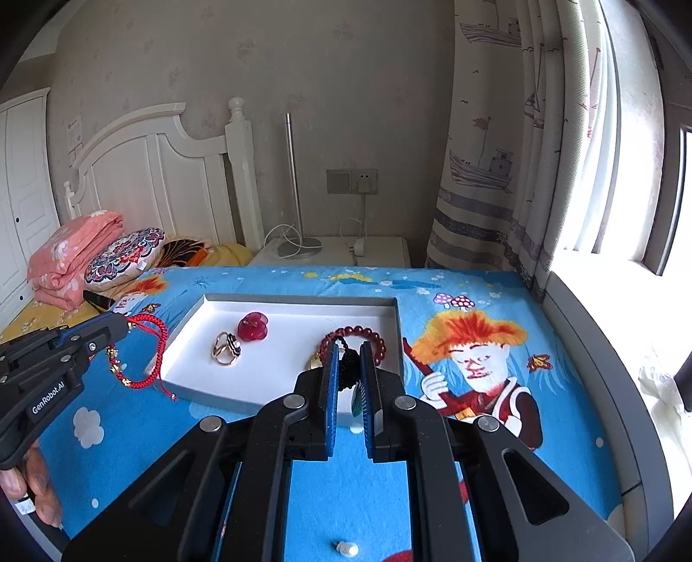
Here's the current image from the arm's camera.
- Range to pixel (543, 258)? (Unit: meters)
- Roughly 0.340m
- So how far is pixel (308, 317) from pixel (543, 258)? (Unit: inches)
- Roughly 14.9in
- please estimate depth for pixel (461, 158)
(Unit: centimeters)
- Roughly 53.5cm
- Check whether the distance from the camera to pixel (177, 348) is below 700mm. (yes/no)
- Yes
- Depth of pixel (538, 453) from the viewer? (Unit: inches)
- Roughly 6.7in
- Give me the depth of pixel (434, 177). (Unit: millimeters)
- Roughly 831mm
